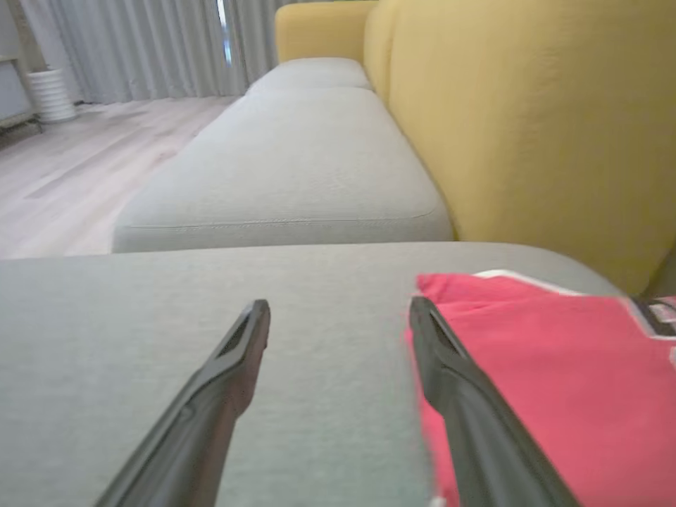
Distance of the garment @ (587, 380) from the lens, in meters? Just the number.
0.180
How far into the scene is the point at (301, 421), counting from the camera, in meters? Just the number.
0.199
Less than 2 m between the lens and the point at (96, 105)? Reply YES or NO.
NO
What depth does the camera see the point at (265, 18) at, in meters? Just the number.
3.056
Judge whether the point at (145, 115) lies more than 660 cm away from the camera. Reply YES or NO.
NO
